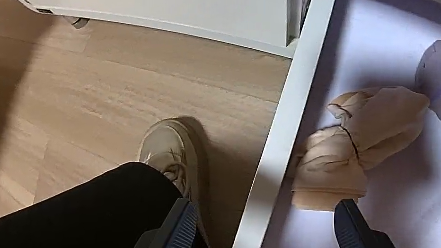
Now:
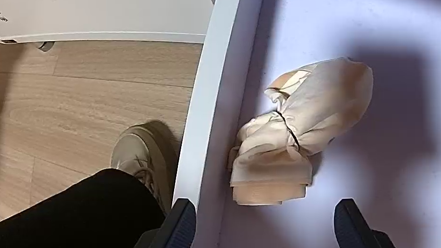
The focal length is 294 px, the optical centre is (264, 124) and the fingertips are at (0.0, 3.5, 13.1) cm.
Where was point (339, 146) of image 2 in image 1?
[386, 165]
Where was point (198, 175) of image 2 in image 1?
[276, 177]
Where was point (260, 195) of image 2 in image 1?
[318, 201]
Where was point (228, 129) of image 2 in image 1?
[297, 136]
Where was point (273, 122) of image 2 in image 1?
[338, 135]
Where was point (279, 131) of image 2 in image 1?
[344, 145]
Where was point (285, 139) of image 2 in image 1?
[348, 152]
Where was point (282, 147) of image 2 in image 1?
[345, 160]
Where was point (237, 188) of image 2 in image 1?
[298, 193]
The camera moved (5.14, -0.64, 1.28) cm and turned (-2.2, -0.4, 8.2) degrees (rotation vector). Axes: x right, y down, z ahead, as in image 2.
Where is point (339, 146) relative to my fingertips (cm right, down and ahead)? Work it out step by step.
Same point in image 1: (386, 165)
Lens distortion: too large to triangulate
Depth by eye ~ 22.6 cm
Right of the camera = (x - centre x) * depth / focal length = (339 - 264) * 22.6 / 294 = 5.8 cm
Down from the camera = (y - centre y) * depth / focal length = (146 - 124) * 22.6 / 294 = 1.7 cm
Offset = (right, down, depth) - fingertips = (5.8, 1.7, 22.6) - (0.0, 3.5, 13.1) = (5.8, -1.8, 9.5) cm
Between the fingers? no
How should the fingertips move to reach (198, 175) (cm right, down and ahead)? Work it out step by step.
Same point in image 1: (276, 177)
Lens distortion: small
Without the rotation = (276, 177) rotated by (2.2, 0.4, -8.2) degrees = (285, 163)
Disparity in x = 285 - 198 = 87 px
Pixels from centre = 285 - 264 = 21 px
Depth = (focal length * move right - pixels from centre * move ahead) / disparity = (294 * 5.14 - 21 * 1.28) / 87 = (1511.16 - 26.88) / 87 = 1484.28 / 87 = 17.1 cm
Right of the camera ~ -4.0 cm
Down from the camera ~ 3.0 cm
Offset = (right, down, depth) - fingertips = (-4.0, 3.0, 17.1) - (0.0, 3.5, 13.1) = (-4.0, -0.5, 4.0) cm
Between the fingers? no
